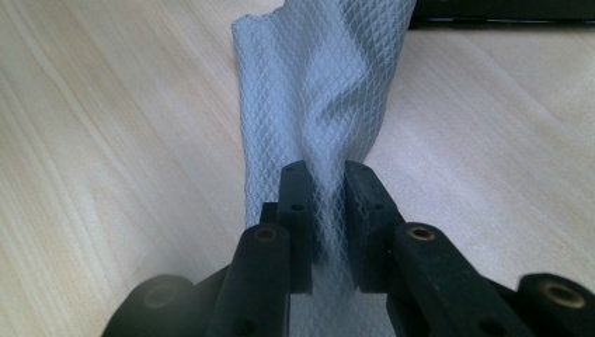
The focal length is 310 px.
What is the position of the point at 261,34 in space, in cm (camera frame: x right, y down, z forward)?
(-1.2, -4.7, 10.7)

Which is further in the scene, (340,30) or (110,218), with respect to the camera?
(110,218)

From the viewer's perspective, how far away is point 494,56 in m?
0.120

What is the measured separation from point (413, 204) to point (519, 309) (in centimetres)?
6.2

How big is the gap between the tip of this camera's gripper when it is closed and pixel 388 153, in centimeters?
3.0

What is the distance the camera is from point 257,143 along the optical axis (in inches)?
4.12

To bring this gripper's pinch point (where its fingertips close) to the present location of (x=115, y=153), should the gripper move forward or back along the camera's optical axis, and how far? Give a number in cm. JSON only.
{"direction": "forward", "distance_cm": 2.2}

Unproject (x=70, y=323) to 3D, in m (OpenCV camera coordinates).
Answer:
(-0.092, 0.064, 0.124)

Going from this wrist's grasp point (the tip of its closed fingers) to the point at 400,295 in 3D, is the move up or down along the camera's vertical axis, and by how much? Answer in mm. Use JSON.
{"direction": "down", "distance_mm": 20}

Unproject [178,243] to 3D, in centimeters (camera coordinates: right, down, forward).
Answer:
(-4.8, 3.1, 12.4)

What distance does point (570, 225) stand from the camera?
0.349ft

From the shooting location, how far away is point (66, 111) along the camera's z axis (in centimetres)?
14.2

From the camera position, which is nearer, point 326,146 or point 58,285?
point 326,146

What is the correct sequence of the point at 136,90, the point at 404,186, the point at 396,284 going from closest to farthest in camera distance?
the point at 396,284 → the point at 404,186 → the point at 136,90

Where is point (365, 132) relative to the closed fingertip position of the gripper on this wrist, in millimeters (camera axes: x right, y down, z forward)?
(12, -18, -17)

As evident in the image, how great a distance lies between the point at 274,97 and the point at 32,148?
0.398 feet

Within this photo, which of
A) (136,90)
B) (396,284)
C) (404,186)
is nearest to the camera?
(396,284)

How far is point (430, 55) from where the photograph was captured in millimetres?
124

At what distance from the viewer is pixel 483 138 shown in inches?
4.54

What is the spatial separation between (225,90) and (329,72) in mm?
63

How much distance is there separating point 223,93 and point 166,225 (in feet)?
0.200

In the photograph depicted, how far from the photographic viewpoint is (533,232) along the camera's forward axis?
0.108 meters

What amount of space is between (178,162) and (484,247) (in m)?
0.124

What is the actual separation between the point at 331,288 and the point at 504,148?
0.280 ft

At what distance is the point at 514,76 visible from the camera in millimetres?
118

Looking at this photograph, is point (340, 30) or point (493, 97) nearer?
point (340, 30)

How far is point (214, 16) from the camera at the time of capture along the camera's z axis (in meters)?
0.141
